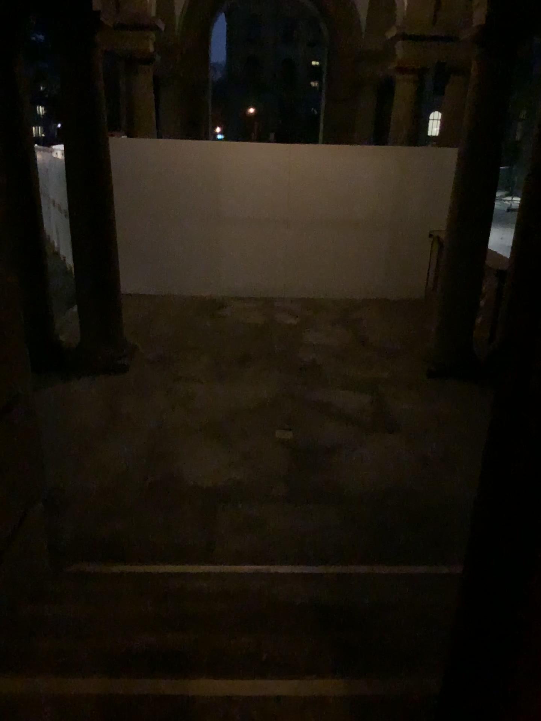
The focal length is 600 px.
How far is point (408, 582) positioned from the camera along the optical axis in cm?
294

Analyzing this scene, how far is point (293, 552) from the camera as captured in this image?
341 centimetres

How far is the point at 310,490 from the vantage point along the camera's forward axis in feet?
13.4

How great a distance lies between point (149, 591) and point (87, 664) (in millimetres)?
802

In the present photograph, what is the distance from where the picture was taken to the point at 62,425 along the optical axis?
4836mm

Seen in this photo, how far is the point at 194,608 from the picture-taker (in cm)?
247

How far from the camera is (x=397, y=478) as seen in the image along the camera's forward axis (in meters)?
4.23

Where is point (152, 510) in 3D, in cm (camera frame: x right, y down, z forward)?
(-75, 100, 381)

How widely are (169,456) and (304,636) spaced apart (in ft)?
8.03

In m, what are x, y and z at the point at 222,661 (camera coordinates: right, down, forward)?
(-0.15, 1.00, 1.92)

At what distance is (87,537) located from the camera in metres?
3.46

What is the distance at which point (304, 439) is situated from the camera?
4.74 m

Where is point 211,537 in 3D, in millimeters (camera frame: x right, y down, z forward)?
(-345, 1102, 3543)

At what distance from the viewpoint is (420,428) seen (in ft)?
16.2
